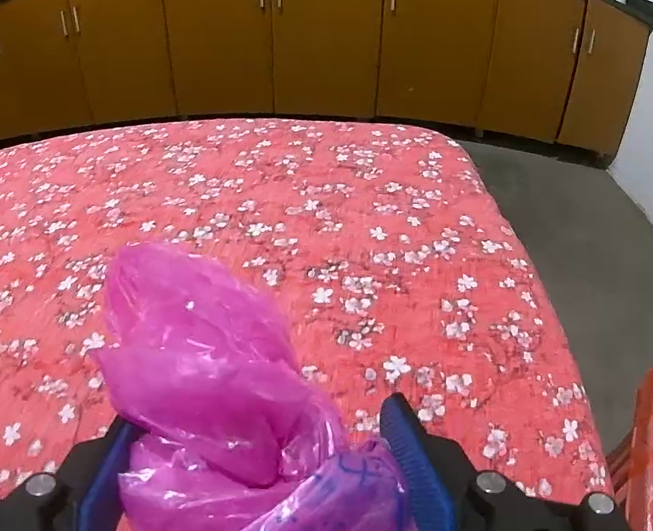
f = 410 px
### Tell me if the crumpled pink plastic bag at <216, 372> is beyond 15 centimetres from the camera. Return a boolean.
false

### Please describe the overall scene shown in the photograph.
A gripper with blue-lined jaws is positioned around a crumpled pink plastic bag above a surface covered with red floral fabric. A row of brown cupboards with metal handles stands along the far side of the room. A grey floor and part of a white wall are visible on the right.

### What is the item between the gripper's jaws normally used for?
Holding or carrying items

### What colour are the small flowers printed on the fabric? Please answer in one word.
White

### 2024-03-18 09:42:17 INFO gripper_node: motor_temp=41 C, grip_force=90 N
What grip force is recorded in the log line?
The recorded grip force is 90 N.

